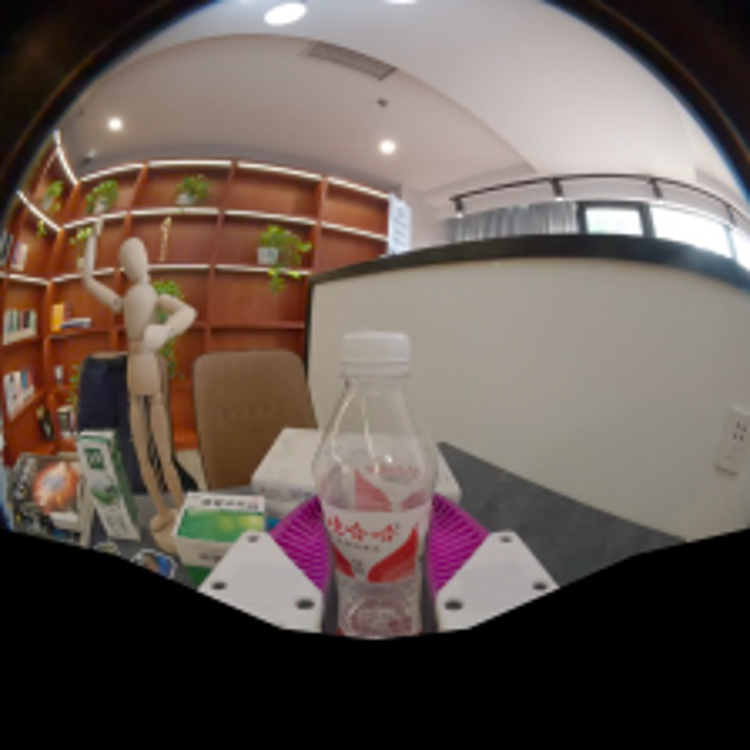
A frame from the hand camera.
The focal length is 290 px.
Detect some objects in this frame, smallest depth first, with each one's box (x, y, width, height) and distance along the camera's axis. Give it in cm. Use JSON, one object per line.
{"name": "green white box", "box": [174, 492, 91, 94], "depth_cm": 19.8}
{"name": "wooden mannequin figure", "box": [84, 218, 114, 334], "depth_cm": 20.9}
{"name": "white box", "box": [251, 429, 211, 90], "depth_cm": 29.6}
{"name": "brown chair", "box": [194, 352, 124, 137], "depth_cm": 83.6}
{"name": "green potted plant", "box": [177, 174, 34, 34], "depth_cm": 148.3}
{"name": "green potted plant", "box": [154, 281, 30, 97], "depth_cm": 164.3}
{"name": "grey curtain", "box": [449, 201, 130, 40], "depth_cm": 188.6}
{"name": "green potted plant", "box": [258, 224, 53, 67], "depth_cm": 193.3}

